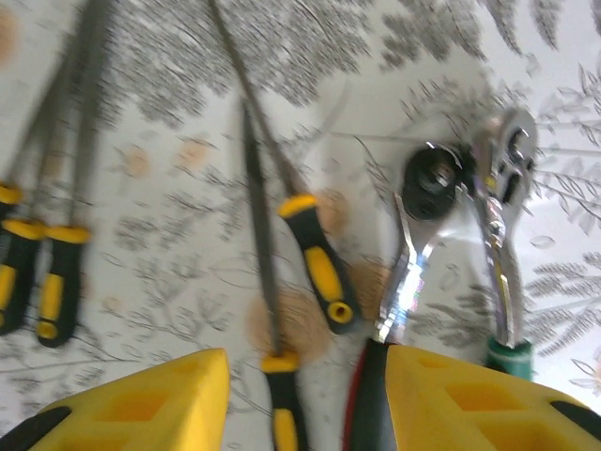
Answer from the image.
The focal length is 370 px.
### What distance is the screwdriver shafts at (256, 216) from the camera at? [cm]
Around 16.5 centimeters

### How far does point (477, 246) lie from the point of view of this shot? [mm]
Around 152 millimeters

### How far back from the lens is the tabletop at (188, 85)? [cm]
Around 16.4 centimeters

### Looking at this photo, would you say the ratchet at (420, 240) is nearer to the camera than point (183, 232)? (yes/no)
Yes

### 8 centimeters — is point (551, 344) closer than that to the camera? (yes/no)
No

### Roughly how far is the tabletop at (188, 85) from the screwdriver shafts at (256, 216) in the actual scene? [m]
Around 0.067 meters

